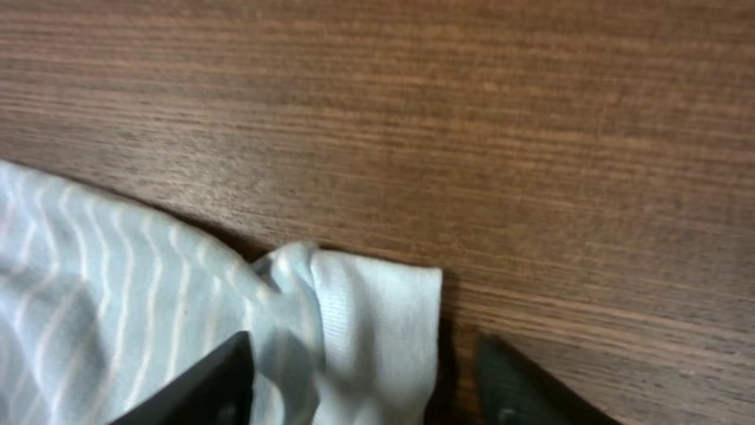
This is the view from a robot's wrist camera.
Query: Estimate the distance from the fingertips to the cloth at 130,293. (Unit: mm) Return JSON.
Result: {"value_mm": 76}
